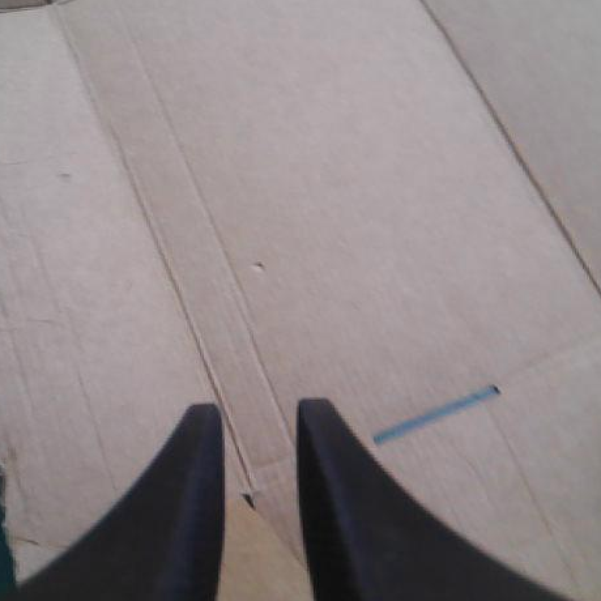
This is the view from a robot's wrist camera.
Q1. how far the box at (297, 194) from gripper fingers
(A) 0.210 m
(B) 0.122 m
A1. (A) 0.210 m

